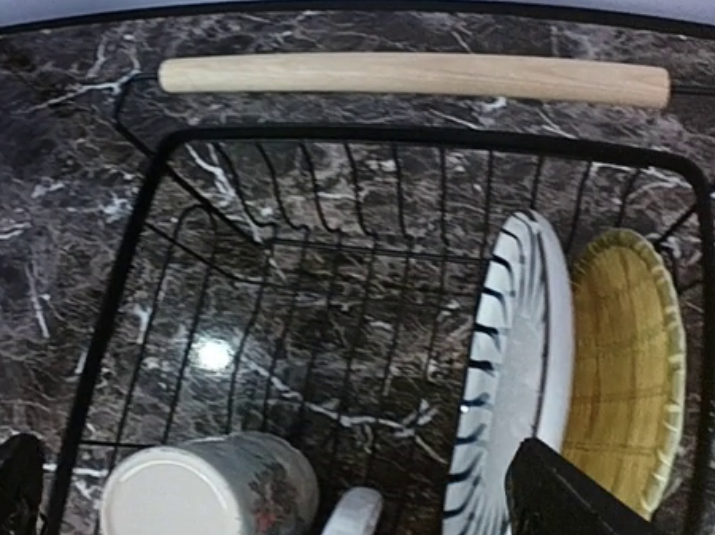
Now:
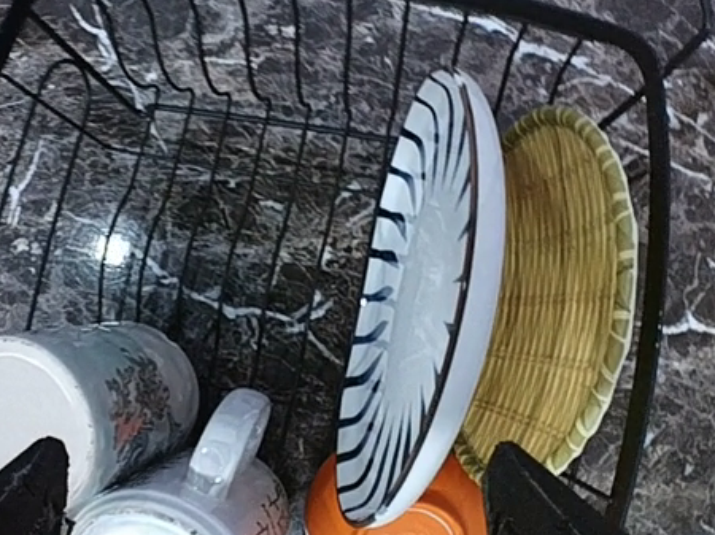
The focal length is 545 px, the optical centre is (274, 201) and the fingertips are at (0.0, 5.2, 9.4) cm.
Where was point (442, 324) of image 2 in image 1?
[529, 425]
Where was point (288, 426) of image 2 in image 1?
[398, 519]
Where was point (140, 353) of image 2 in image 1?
[271, 459]
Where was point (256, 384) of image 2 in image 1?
[369, 484]
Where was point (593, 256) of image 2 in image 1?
[654, 358]
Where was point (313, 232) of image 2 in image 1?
[419, 348]
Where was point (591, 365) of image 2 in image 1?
[653, 452]
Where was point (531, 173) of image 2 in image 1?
[605, 286]
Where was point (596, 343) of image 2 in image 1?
[657, 433]
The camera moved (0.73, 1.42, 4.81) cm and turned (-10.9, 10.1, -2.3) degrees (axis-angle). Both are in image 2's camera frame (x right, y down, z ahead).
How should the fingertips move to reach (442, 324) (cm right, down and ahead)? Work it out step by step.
In image 1: (529, 425)
Lens distortion: too large to triangulate
Estimated depth ≈ 18.9 cm
Right of the camera ≈ 6.1 cm
Down from the camera ≈ 4.5 cm
Offset = (right, down, depth) − fingertips = (6.1, 4.5, 18.9) − (0.0, 5.2, 9.4) = (6.1, -0.7, 9.5) cm
Is that point where the fingertips would close? no
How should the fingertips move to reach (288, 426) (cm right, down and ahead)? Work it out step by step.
In image 1: (398, 519)
Lens distortion: too large to triangulate
Estimated depth ≈ 32.0 cm
Right of the camera ≈ 0.9 cm
Down from the camera ≈ 14.0 cm
Offset = (right, down, depth) − fingertips = (0.9, 14.0, 32.0) − (0.0, 5.2, 9.4) = (0.9, 8.8, 22.6) cm
Is that point where the fingertips would close? no
